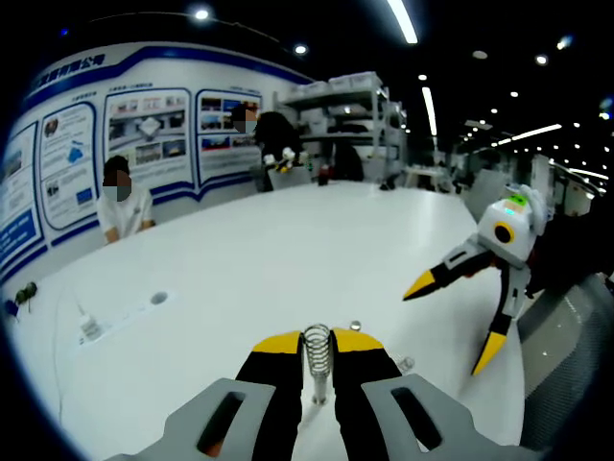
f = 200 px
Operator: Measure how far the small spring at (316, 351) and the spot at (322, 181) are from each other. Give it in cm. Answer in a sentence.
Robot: The spot at (322, 181) lies at a distance from the small spring at (316, 351) of about 149.0 centimeters.
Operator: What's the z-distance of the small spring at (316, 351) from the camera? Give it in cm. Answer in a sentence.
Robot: From the lens, the small spring at (316, 351) is about 10.8 centimeters away.
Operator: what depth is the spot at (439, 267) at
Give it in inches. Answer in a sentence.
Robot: The camera is separated from the spot at (439, 267) by 8.6 inches.
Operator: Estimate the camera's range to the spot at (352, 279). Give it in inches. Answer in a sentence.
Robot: Along the camera's viewing axis, the spot at (352, 279) is 14.9 inches out.
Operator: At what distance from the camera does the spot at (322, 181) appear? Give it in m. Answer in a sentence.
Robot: The spot at (322, 181) appears at a camera distance of 1.517 meters.
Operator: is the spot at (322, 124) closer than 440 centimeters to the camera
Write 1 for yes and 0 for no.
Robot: 1
